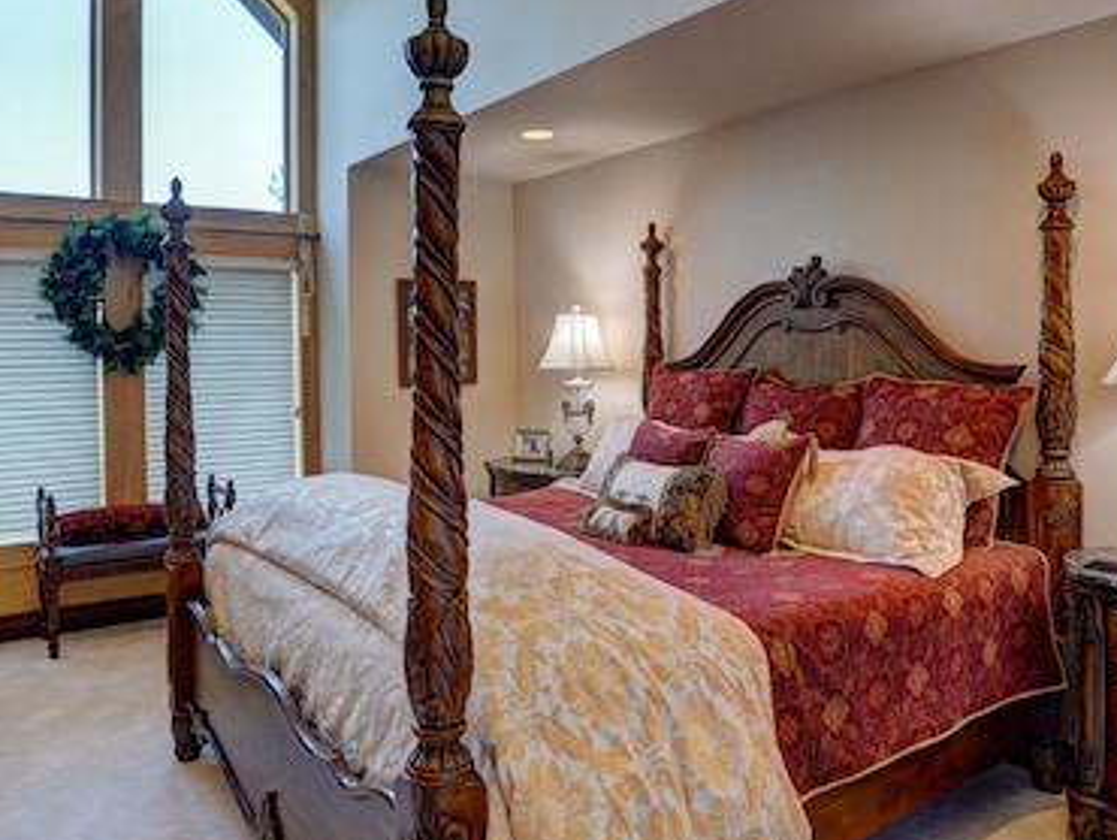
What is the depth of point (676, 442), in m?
3.279
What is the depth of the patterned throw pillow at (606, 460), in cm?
368.8
